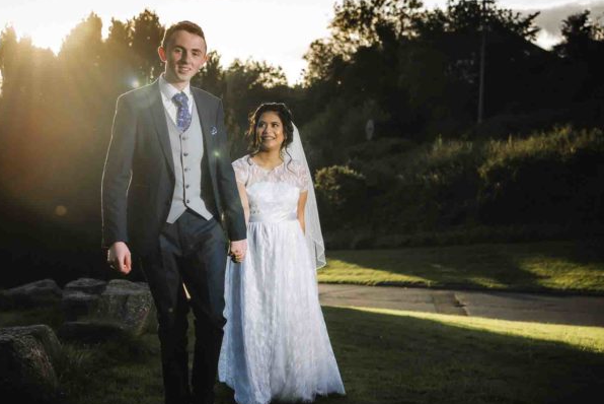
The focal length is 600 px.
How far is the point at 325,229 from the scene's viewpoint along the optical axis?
30.7 meters

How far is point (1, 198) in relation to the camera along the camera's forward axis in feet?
43.4

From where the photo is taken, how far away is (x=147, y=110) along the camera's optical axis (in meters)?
3.71

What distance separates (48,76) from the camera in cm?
1492

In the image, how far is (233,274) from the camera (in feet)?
17.2

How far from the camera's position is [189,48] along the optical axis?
12.4 ft

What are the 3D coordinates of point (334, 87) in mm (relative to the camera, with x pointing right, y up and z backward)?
(3554, 12381, -65026)

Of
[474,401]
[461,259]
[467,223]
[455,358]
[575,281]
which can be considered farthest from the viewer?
[467,223]

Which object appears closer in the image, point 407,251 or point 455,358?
point 455,358

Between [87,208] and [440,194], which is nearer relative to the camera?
[87,208]

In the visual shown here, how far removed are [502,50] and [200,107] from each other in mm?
51917

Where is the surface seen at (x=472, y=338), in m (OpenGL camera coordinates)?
(2.36, -1.89, -8.35)

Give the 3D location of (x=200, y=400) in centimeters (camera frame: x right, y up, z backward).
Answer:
(-69, -135, -403)

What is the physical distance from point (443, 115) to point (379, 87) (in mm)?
11431

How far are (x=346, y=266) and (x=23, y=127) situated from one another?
512 inches

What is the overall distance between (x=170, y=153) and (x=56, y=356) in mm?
2609

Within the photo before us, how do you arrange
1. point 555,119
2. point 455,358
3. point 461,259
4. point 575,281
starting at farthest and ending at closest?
point 555,119 > point 461,259 > point 575,281 > point 455,358

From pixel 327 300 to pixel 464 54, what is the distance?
142 ft

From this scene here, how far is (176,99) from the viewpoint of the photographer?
3778 millimetres

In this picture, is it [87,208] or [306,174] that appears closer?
[306,174]

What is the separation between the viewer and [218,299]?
3.95m

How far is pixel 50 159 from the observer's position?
13.6 metres

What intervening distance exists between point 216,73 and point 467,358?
50.5 ft
